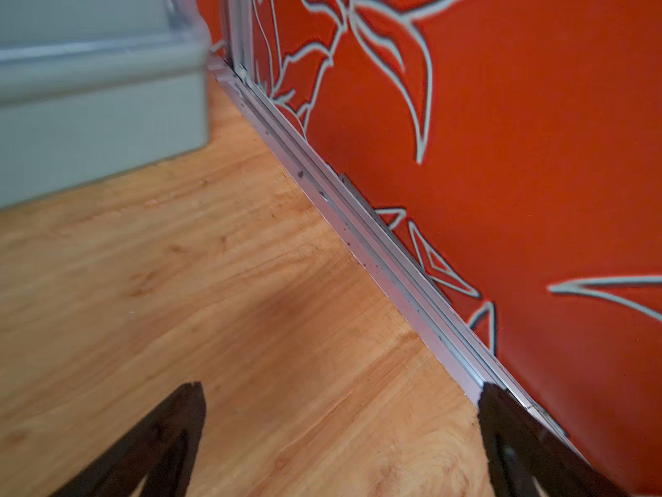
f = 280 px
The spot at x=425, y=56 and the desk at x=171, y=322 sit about 11.6 inches from each other.
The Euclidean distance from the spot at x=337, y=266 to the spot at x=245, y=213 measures 4.4 inches.
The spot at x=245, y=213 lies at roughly 11.7 inches from the camera.
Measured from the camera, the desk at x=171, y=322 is 9.1 inches away.
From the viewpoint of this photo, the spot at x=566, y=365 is 9.5 inches away.
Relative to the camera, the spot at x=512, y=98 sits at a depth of 7.5 inches.
